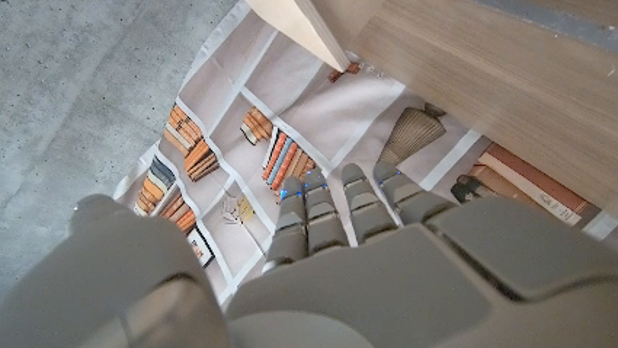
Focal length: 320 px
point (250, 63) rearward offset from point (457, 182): 33.8 centimetres
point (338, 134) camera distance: 62.5 centimetres
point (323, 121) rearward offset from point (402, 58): 16.4 centimetres
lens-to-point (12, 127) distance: 80.2 centimetres
